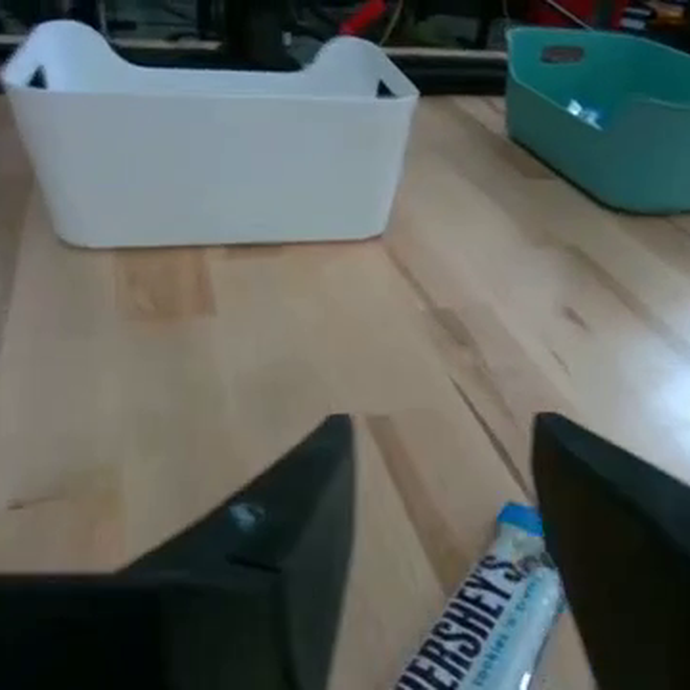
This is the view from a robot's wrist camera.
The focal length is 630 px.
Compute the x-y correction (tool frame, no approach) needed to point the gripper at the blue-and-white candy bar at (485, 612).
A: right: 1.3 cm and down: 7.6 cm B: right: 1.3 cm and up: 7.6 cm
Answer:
A
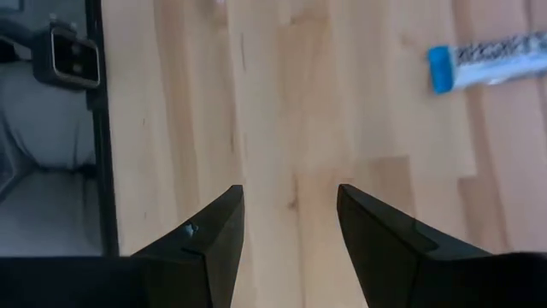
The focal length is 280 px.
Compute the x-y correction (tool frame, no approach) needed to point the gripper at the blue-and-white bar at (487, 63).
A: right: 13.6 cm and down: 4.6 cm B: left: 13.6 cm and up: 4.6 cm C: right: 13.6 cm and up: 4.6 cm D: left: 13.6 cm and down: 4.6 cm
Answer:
C
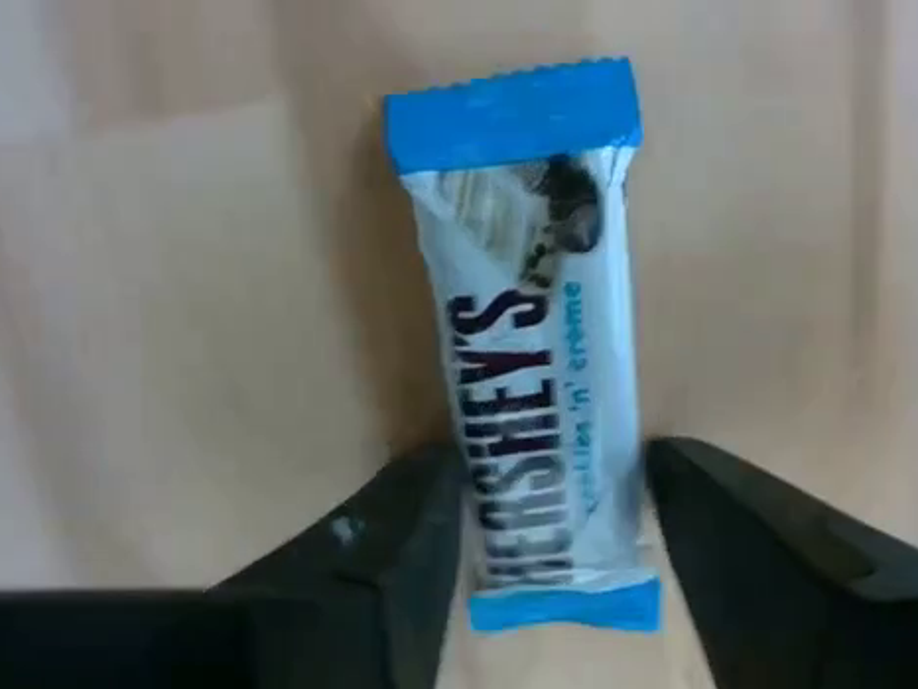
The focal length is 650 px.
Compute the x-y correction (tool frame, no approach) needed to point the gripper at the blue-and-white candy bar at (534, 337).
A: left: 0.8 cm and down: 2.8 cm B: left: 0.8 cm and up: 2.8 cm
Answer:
B
